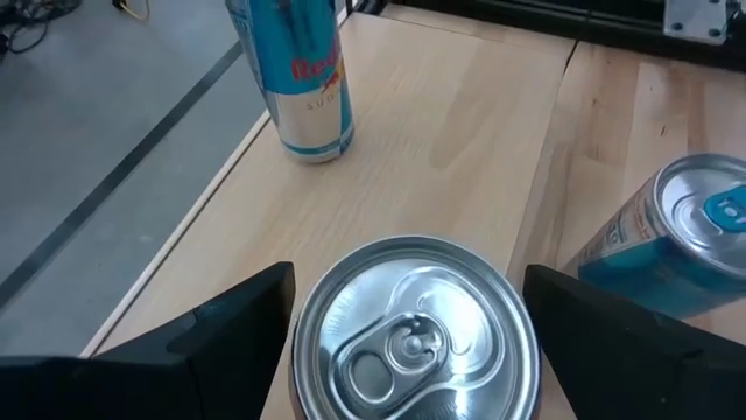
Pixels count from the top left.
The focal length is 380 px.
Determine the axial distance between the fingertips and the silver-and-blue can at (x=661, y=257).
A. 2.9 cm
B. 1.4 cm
A

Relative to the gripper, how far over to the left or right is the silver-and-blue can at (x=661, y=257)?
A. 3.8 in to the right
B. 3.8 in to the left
A

